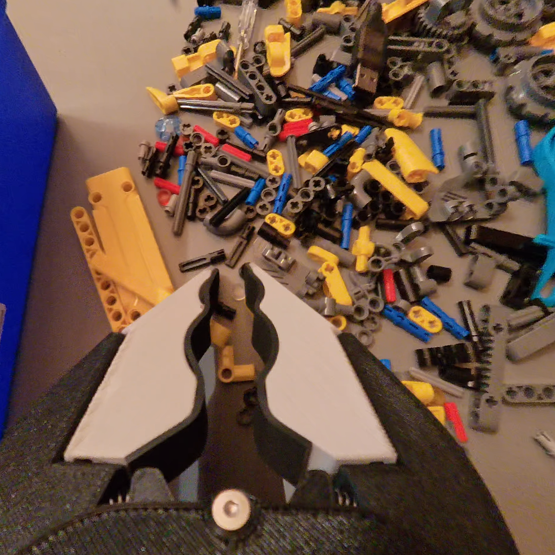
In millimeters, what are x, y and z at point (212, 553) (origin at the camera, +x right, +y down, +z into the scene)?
(-10, 40, 43)

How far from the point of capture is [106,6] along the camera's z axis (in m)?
0.20

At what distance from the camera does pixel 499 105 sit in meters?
0.21

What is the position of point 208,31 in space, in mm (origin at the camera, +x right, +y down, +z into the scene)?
(-45, -146, 205)

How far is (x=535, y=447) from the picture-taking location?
5.84 inches

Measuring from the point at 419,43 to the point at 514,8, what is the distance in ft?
0.19

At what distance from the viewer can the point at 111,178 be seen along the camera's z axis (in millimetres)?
158

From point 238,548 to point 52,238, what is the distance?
0.540 ft

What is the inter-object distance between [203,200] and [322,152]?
0.07 metres

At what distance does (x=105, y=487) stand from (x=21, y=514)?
13mm

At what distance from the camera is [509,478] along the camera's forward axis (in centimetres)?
14.3

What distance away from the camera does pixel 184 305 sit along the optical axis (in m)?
0.10

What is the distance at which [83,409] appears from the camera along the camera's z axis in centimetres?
6.5

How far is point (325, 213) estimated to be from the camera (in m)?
0.17

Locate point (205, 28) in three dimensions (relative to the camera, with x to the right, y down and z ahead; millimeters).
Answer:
(-47, -148, 205)

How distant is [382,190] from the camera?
17.3 cm

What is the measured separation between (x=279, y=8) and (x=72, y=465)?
0.853ft
